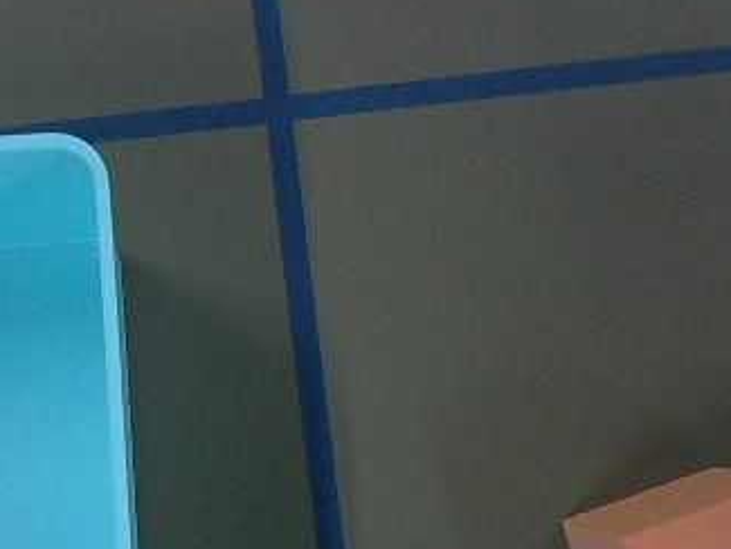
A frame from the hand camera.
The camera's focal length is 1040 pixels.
From the lens, pixel (705, 25) is about 422 mm away.
Pixel (705, 25) lies at a distance from pixel (145, 91) of about 213 mm.
Pixel (574, 228) is at a depth of 403 mm.
The camera's distance to pixel (77, 30) comes out to 390 mm.
Pixel (313, 34) lies at roughly 402 mm from the camera.
The camera sees pixel (646, 433) at a depth of 394 mm.
From the viewpoint of this photo, pixel (145, 91) is 390 mm away.
From pixel (646, 433) to pixel (212, 316) it is 165 mm.
